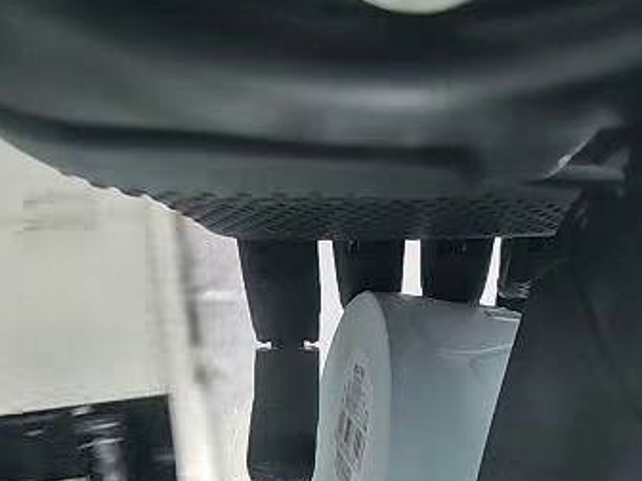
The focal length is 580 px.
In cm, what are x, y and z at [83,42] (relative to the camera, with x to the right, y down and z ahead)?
(-1.9, -1.6, 5.6)

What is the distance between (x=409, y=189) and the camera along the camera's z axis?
0.068m

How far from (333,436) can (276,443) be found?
0.021 m

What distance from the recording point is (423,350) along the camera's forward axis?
100 mm

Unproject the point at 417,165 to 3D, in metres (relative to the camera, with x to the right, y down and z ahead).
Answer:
(0.010, -0.008, 0.062)

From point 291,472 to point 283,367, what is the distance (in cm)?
2.6

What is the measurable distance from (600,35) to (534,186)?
0.094ft

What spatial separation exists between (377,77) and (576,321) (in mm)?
33

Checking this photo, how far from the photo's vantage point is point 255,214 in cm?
10.5

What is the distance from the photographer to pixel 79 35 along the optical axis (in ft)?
0.182

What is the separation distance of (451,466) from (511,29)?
0.068m

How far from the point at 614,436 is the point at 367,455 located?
0.177 ft

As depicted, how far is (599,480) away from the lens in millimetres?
57

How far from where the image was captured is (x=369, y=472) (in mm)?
98

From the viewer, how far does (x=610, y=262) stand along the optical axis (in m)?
0.058

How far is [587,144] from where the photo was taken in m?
0.058

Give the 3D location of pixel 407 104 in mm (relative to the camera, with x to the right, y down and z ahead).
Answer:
(8, -12, 56)

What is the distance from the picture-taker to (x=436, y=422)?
0.093 m
